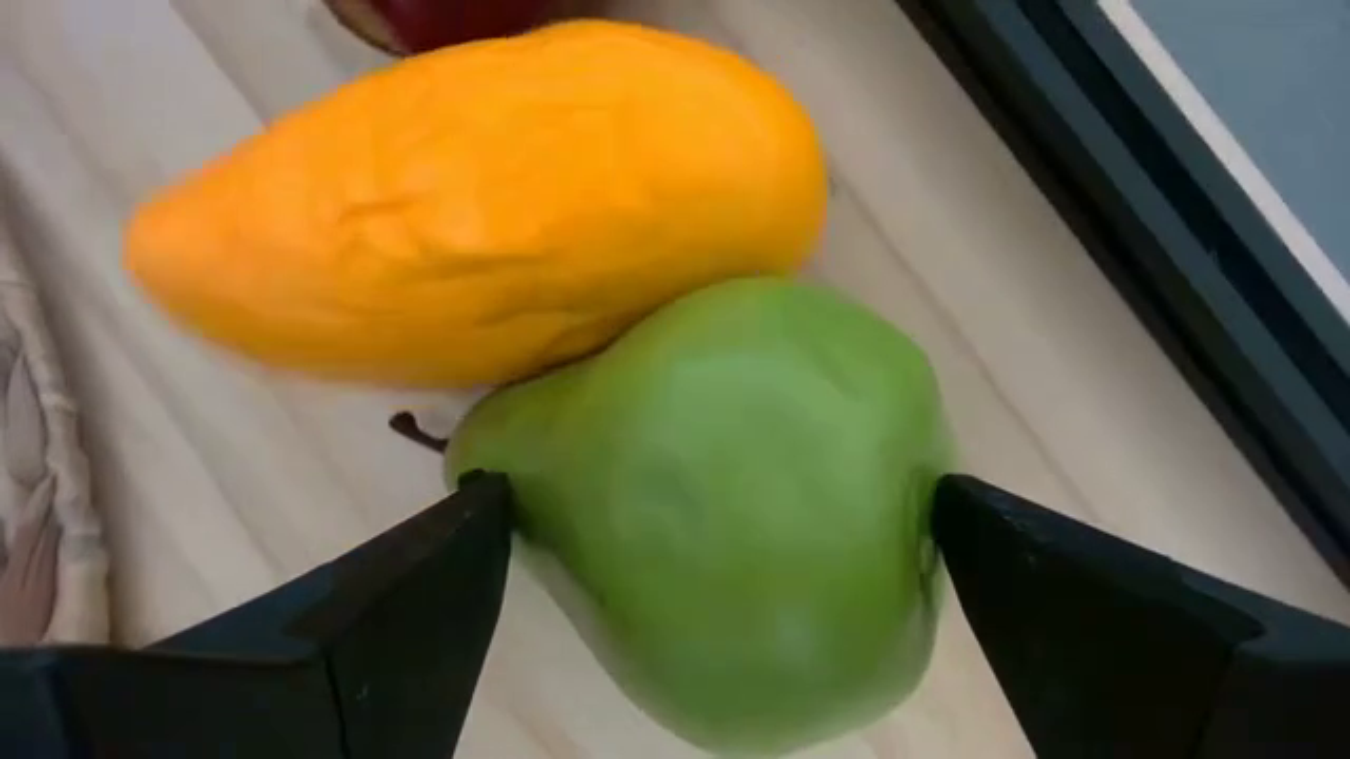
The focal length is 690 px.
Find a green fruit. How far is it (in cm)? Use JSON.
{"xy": [724, 462], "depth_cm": 8.5}
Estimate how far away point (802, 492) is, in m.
0.084
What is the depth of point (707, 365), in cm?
8.9
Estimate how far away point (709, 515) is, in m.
0.085
